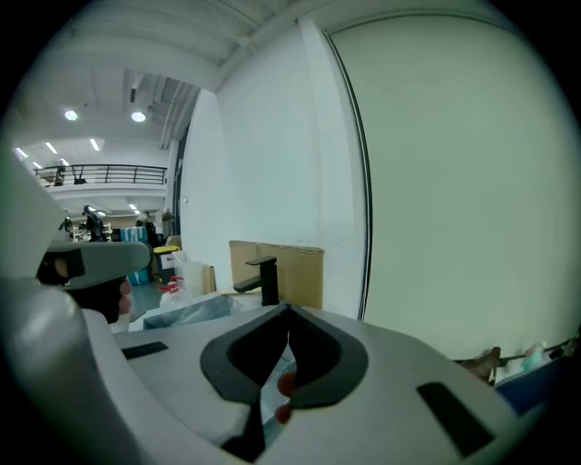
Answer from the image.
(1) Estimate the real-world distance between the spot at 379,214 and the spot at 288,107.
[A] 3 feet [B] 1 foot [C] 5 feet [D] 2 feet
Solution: D
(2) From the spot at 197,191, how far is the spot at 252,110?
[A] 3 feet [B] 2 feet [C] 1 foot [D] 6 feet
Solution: A
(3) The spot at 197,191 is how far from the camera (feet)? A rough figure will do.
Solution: 4 feet
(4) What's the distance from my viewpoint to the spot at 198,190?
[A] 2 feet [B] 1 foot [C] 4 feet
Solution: C
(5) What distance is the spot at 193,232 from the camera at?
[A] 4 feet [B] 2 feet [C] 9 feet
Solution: A
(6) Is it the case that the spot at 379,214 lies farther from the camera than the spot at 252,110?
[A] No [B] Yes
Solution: A
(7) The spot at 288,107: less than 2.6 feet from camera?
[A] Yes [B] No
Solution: A
